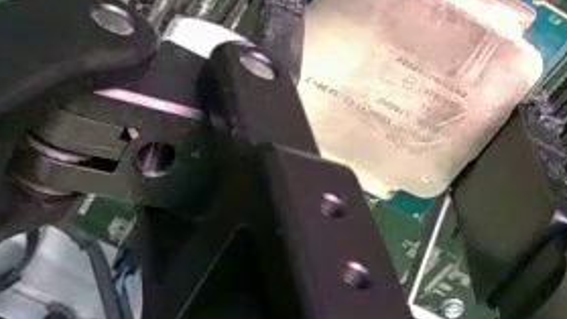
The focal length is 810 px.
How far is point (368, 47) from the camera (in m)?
0.14
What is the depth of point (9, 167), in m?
0.10
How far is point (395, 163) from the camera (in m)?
0.15
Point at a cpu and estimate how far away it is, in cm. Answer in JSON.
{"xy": [423, 53], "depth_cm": 14.1}
